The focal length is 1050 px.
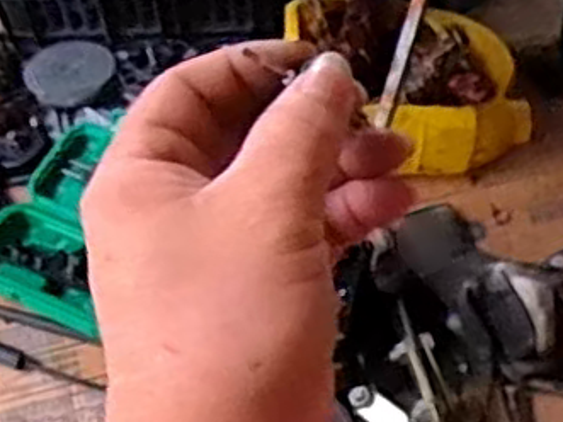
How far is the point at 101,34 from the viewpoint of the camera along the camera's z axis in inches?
46.24

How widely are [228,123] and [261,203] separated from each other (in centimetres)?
5.3

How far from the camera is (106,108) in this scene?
112.0cm

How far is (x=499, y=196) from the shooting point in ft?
3.287

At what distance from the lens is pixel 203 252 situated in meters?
0.257

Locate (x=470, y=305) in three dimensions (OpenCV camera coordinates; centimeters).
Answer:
(15.7, 7.8, 86.7)

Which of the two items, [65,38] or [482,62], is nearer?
[482,62]

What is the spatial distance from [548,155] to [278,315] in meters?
0.830

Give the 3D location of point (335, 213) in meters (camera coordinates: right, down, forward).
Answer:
(0.016, 0.001, 0.317)

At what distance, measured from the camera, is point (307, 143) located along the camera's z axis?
272mm

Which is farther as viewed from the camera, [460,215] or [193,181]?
[460,215]

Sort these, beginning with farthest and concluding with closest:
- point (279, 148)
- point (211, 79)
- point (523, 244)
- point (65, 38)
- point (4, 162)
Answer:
1. point (65, 38)
2. point (4, 162)
3. point (523, 244)
4. point (211, 79)
5. point (279, 148)

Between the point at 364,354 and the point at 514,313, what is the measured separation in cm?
13.0

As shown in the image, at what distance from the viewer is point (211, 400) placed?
244mm

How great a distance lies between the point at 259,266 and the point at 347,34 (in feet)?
2.501

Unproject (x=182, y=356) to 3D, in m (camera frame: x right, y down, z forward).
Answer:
(-0.023, 0.035, 0.249)

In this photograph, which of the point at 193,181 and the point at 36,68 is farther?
the point at 36,68

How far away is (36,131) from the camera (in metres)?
1.095

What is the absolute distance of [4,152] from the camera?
1.074 m

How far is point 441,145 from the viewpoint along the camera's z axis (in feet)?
3.100

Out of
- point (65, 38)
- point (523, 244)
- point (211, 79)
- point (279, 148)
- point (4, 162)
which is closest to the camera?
point (279, 148)

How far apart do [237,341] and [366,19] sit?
0.776 m

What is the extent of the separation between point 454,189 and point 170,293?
0.774 meters
